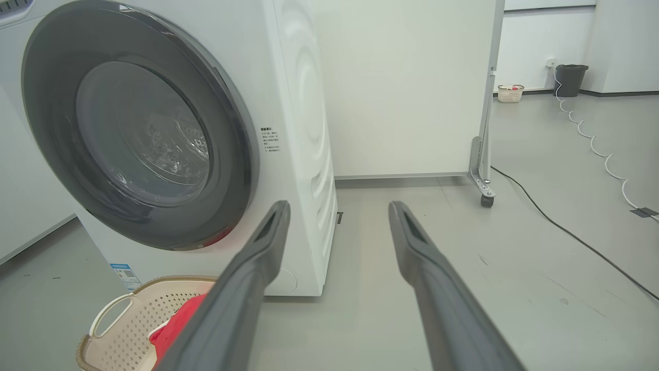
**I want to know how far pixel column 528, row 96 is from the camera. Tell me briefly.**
Maybe 233.7 centimetres.

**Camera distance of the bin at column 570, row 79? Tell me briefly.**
The depth is 198.5 centimetres.

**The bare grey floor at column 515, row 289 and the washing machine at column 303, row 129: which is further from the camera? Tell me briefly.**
My answer is the bare grey floor.

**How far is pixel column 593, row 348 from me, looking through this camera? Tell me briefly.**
Approximately 45.0 centimetres.

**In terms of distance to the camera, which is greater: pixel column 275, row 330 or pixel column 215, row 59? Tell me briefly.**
I'd go with pixel column 275, row 330.

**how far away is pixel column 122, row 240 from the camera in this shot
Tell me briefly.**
59.1 centimetres or so.

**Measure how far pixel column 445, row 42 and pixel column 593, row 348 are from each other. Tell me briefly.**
The distance is about 84.1 centimetres.

